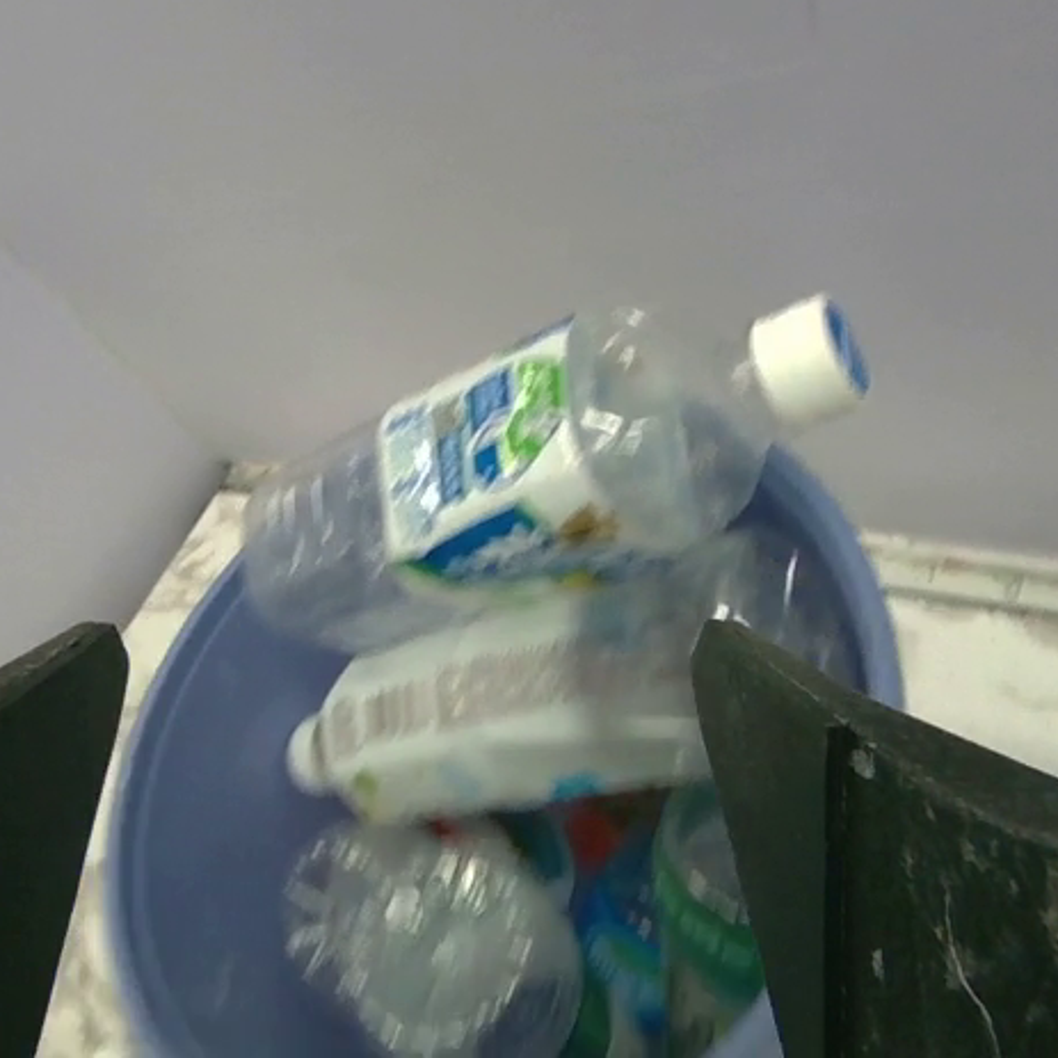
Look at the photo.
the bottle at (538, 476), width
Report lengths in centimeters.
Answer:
6.7 centimeters.
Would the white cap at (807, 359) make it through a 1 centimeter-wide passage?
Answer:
Nope.
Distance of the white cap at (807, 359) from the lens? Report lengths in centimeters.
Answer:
23.4 centimeters.
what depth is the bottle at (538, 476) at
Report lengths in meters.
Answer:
0.254 meters.
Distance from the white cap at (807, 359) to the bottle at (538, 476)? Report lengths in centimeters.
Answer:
7.0 centimeters.
